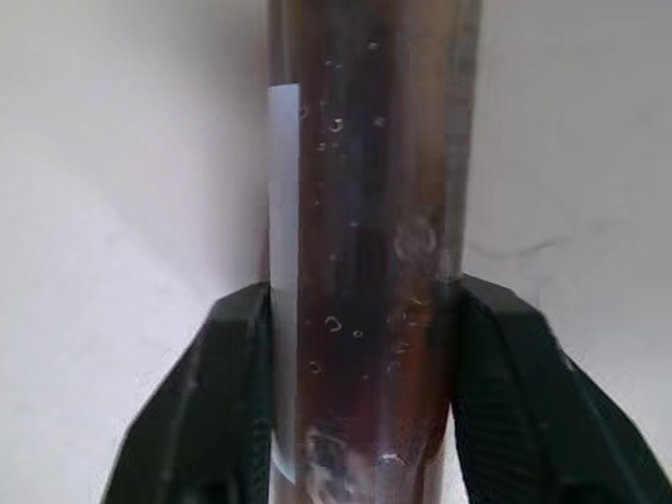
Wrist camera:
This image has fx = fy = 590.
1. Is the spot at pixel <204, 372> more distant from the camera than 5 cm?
Yes
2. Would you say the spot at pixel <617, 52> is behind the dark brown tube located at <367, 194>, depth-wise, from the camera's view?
Yes
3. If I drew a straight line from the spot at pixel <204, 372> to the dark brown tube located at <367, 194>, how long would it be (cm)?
2.9
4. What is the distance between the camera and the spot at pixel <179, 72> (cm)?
9.7
